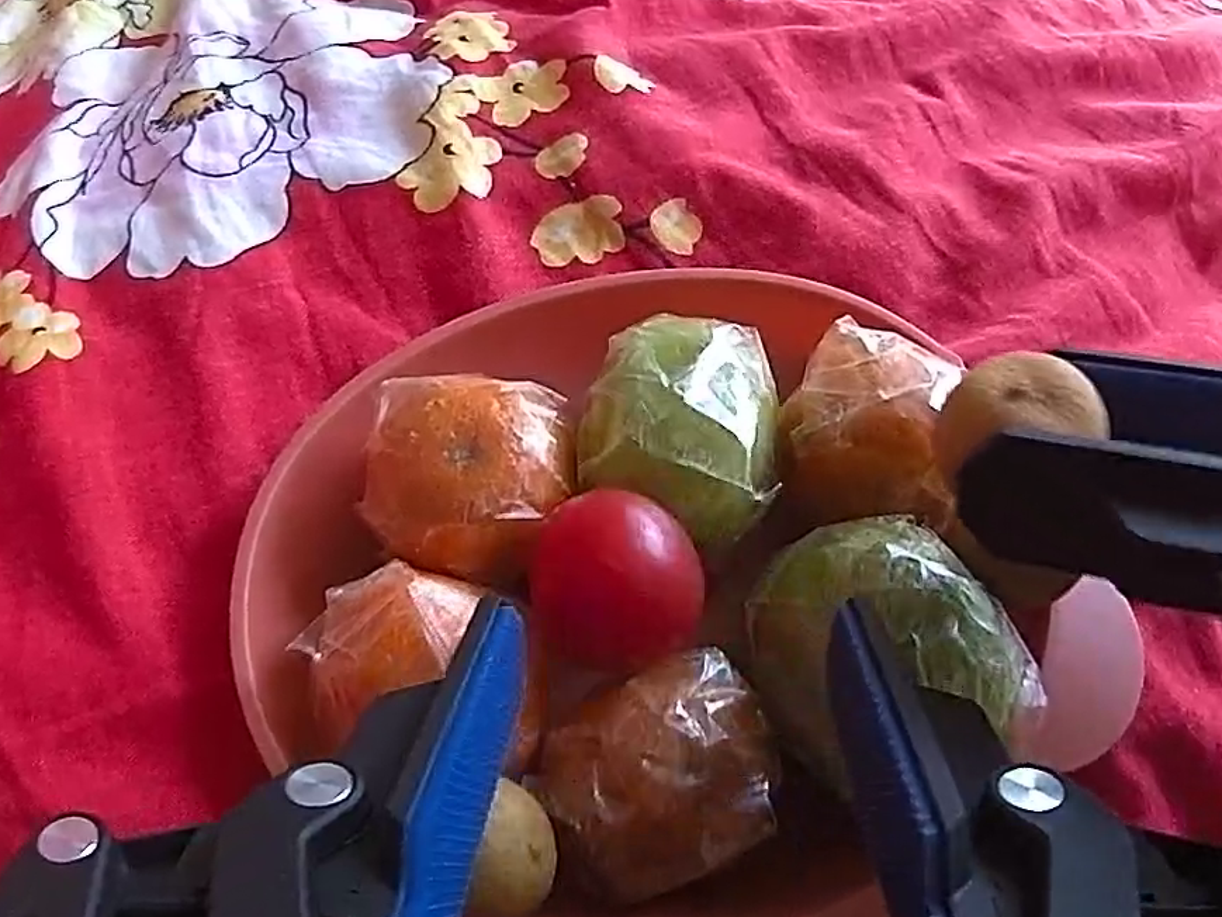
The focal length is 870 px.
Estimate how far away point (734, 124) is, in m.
0.238
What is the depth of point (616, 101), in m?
0.226
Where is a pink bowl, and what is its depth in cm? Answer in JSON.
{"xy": [263, 559], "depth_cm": 14.1}
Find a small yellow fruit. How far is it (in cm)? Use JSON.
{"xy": [518, 853], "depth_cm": 10.8}
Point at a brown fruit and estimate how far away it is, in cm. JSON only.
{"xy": [1021, 391], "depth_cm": 11.3}
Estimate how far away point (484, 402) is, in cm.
14.9
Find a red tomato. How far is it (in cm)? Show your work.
Position in the image: (613, 574)
Endpoints: (574, 498), (650, 664)
Apparent size = √((650 − 574)² + (664 − 498)²) = 183 px
True size ≈ 2.9 cm
Distance from the camera = focal length × true size / apparent size = 870 × 2.9 / 183 = 13.8 cm
